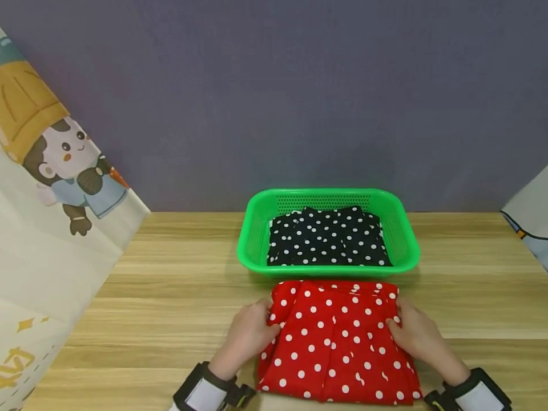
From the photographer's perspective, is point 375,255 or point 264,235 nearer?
point 375,255

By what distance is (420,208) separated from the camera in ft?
2.220

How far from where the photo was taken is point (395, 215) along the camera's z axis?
0.609 metres

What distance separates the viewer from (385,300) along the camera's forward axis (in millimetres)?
476

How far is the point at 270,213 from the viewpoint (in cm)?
71.2

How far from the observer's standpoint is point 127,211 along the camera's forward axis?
2.364 ft

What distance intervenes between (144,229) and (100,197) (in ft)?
0.501

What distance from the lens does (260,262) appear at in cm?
62.5

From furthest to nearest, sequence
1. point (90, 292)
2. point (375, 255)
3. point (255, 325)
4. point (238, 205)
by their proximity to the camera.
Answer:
1. point (238, 205)
2. point (90, 292)
3. point (375, 255)
4. point (255, 325)

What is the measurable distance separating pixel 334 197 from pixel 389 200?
0.444 ft

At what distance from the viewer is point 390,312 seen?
46.6 cm

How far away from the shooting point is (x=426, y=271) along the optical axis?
573 mm

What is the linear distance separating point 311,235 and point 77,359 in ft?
1.672

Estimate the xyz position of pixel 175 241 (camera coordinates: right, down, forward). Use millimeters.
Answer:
(-248, 104, 708)

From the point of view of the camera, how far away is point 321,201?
0.690 meters

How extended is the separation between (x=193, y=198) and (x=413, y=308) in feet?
1.967

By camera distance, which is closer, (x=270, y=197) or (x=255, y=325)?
(x=255, y=325)

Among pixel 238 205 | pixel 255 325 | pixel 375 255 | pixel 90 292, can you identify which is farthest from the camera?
pixel 238 205

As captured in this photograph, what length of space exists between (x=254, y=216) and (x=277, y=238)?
8.2 cm

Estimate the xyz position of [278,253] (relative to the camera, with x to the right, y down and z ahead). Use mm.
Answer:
(11, 118, 594)

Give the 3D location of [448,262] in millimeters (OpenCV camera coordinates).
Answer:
(411, 150, 591)

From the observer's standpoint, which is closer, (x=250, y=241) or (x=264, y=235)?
(x=250, y=241)

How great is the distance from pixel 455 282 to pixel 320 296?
31.2cm
